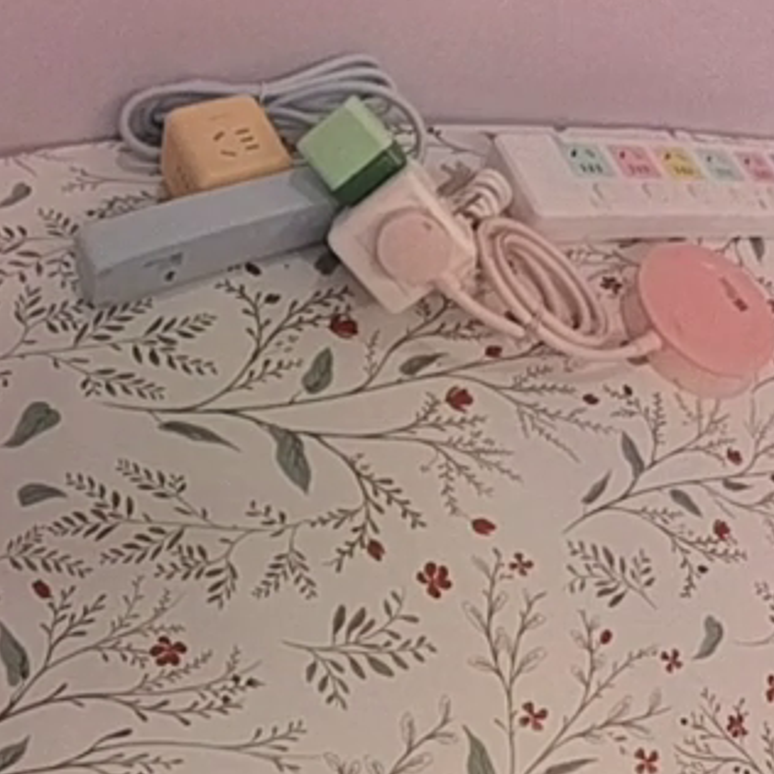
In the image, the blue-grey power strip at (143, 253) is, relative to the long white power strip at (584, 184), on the left.
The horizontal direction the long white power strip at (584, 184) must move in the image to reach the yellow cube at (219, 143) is left.
